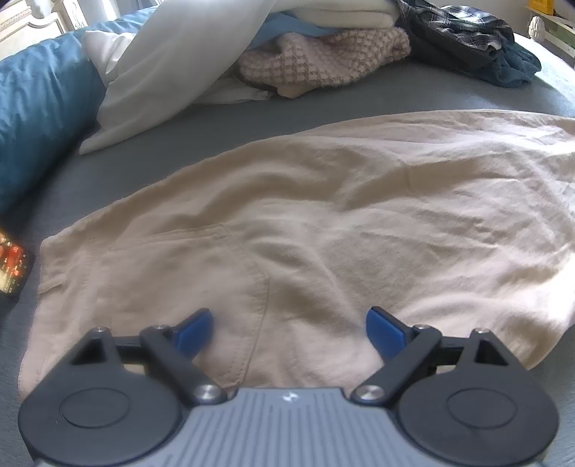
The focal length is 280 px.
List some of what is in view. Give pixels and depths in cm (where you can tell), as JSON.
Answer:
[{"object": "blue pillow", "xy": [31, 117]}, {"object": "grey cover", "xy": [324, 94], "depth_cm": 28.8}, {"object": "white headboard", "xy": [24, 21]}]

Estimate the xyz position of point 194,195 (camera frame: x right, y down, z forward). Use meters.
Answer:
(-0.073, -0.030, 0.210)

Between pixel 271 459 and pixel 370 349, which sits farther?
pixel 370 349

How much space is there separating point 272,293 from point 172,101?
29.1 centimetres

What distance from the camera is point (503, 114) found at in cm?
21.7

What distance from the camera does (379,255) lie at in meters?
0.16

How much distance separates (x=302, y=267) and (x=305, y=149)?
9.6cm

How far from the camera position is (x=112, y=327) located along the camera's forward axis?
0.495 ft

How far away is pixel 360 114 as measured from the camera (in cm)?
25.4

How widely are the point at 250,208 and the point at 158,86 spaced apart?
0.24 meters

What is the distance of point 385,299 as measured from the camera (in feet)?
0.46

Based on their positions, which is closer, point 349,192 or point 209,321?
point 209,321

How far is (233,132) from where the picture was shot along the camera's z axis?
274 millimetres

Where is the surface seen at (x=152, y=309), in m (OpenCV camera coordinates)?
(-0.086, 0.047, 0.158)

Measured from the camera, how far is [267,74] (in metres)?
0.28

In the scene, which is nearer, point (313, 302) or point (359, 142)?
point (313, 302)

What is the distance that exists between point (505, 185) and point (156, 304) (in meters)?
0.27

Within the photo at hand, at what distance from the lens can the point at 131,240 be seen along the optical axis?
0.20m
